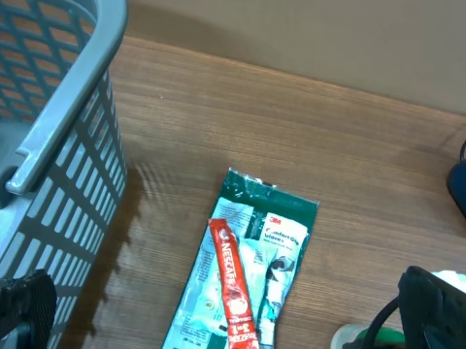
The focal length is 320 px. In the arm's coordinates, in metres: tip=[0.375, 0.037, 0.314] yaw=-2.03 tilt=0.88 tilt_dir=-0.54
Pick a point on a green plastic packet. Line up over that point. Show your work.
Green plastic packet: pixel (269, 216)
Going straight down, the gripper lands at: (208, 307)
Error right in the image ≈ 0.079 m
Error up in the image ≈ 0.116 m
Image right, in the arm's axes = (cos(yaw), sin(yaw)) = (cos(-2.03), sin(-2.03)) = (-0.443, -0.896)
Image up, in the arm's axes = (-sin(yaw), cos(yaw)) = (0.896, -0.443)
Move = error right × image right + error up × image up = 0.079 × (-0.443, -0.896) + 0.116 × (0.896, -0.443) = (0.069, -0.122) m
New position = tip + move = (0.375, 0.037) + (0.069, -0.122) = (0.444, -0.085) m
Distance to move = √(0.069² + (-0.122)²) = 0.140 m
Lined up to begin with (within 0.02 m)? 0.140 ≥ 0.02, so no
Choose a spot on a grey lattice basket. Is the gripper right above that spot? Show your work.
Grey lattice basket: pixel (25, 168)
Going straight down, the gripper lands at: (208, 307)
Error right in the image ≈ -0.095 m
Error up in the image ≈ 0.055 m
Image right, in the arm's axes = (cos(yaw), sin(yaw)) = (cos(-2.03), sin(-2.03)) = (-0.443, -0.896)
Image up, in the arm's axes = (-sin(yaw), cos(yaw)) = (0.896, -0.443)
Move = error right × image right + error up × image up = -0.095 × (-0.443, -0.896) + 0.055 × (0.896, -0.443) = (0.091, 0.061) m
New position = tip + move = (0.375, 0.037) + (0.091, 0.061) = (0.466, 0.098) m
Distance to move = √(0.091² + 0.061²) = 0.110 m
Lined up (within 0.02 m)? 0.110 ≥ 0.02, so no
